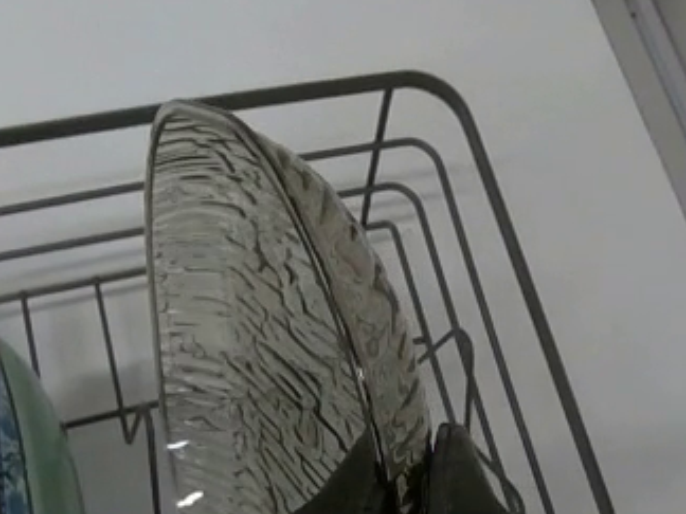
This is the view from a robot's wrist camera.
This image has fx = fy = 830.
From the viewpoint of this photo, the spot at (147, 117) is 318 millimeters away.
Between the spot at (500, 267) and the spot at (259, 237), the one that comes first in depth is the spot at (259, 237).
In camera coordinates, the spot at (360, 350) has a depth of 131 millimeters.
Of the spot at (259, 455) and the spot at (608, 426), the one sitting further away is the spot at (608, 426).
Along the camera's viewing axis, the spot at (94, 147) is 432 millimeters out.
Between the spot at (500, 267) and the spot at (147, 117), the distance is 192 millimeters.
Taking depth into account, the spot at (94, 147) and the spot at (360, 350) are 333 millimeters apart.
